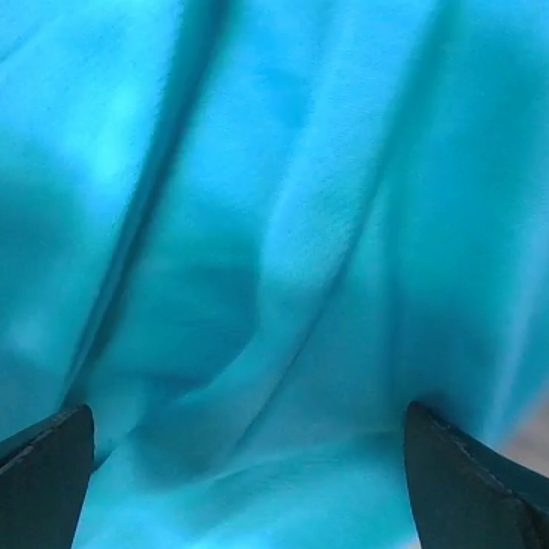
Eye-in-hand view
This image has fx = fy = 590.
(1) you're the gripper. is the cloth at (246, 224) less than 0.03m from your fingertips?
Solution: No.
